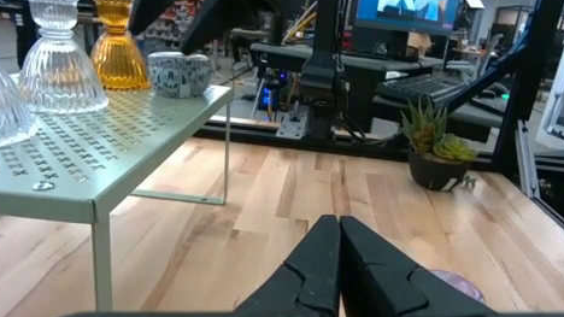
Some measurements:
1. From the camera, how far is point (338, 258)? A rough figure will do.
about 8 cm
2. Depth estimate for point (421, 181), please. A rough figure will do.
about 51 cm
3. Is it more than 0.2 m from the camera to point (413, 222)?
yes
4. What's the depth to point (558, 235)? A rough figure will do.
about 42 cm
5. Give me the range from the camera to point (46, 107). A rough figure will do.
about 29 cm
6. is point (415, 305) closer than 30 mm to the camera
no
